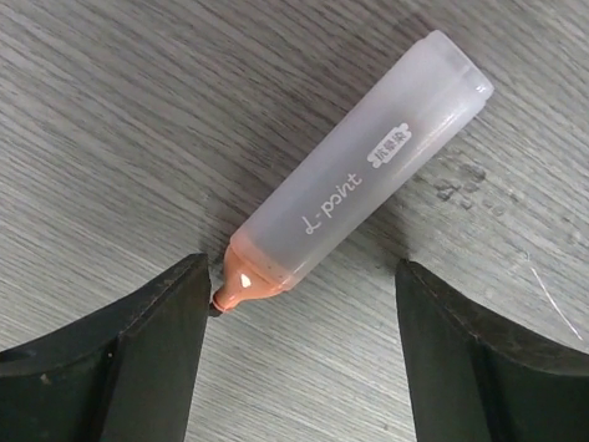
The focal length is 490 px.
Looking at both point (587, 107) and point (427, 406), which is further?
point (587, 107)

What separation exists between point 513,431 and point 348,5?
0.328ft

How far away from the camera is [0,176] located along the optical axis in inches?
5.67

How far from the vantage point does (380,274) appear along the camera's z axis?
0.154m

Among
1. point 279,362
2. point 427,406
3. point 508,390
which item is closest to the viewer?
point 508,390

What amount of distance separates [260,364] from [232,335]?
0.051 ft

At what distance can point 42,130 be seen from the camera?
0.137 metres

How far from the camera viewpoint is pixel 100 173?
142 millimetres

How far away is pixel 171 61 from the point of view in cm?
12.7

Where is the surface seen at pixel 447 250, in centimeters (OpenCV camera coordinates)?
(4.7, 0.9, 15.0)

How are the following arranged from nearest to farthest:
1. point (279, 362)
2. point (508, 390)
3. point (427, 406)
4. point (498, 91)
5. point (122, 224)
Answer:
point (508, 390), point (427, 406), point (498, 91), point (122, 224), point (279, 362)

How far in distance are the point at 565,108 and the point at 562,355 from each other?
8.1 centimetres

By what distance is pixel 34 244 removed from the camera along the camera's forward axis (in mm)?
154

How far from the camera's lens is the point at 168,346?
0.347 feet

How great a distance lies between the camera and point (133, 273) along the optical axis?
0.517 feet

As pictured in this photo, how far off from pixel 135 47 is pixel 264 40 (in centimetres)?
3.4

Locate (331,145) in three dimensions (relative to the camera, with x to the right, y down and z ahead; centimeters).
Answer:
(1.0, -2.0, 12.6)

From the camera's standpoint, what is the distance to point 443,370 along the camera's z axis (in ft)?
0.310

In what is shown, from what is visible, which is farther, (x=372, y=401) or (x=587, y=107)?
(x=372, y=401)

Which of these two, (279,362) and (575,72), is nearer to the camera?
(575,72)

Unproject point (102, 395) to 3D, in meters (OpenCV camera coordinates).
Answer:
(-0.028, 0.026, 0.073)

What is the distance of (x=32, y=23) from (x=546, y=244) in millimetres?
157

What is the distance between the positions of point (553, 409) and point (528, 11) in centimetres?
10.2
